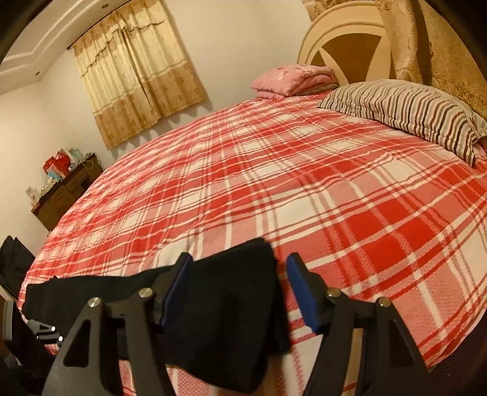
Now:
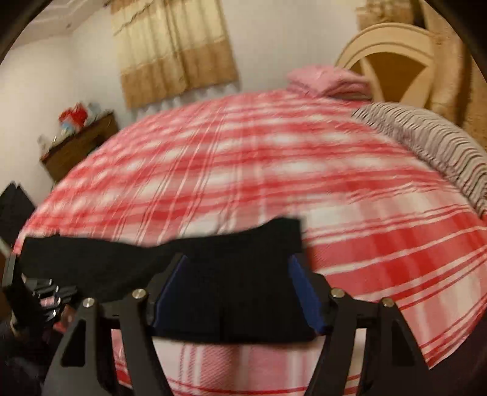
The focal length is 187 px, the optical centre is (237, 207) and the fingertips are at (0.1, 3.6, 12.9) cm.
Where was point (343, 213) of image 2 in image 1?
[316, 202]
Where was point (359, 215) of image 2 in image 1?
[334, 200]
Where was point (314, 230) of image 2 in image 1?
[285, 228]
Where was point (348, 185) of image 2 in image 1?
[320, 173]
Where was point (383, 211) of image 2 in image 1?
[361, 189]
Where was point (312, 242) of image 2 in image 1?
[282, 240]
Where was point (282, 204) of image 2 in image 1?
[250, 210]
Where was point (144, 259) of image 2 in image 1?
[130, 285]
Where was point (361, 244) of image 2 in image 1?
[339, 230]
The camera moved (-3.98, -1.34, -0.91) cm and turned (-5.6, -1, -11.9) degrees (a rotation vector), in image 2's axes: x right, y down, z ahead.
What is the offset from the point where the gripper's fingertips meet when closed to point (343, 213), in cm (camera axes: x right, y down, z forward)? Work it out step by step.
In image 1: (316, 202)
Lens distortion: too large to triangulate
Depth by eye: about 21.3 cm
Right of the camera: about 13.7 cm
Down from the camera: about 0.8 cm
From the fingertips = (right, down, depth) - fingertips = (13.7, 0.8, 21.3) - (0.1, 3.6, 12.9) = (13.6, -2.8, 8.4) cm
Between the fingers? no
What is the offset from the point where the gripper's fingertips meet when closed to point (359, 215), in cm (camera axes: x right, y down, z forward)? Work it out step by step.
In image 1: (334, 200)
Lens distortion: too large to triangulate
Depth by eye: about 20.2 cm
Right of the camera: about 15.6 cm
Down from the camera: about 0.9 cm
From the fingertips = (right, down, depth) - fingertips = (15.6, 0.9, 20.2) - (0.1, 3.6, 12.9) = (15.5, -2.7, 7.3) cm
Between the fingers? no
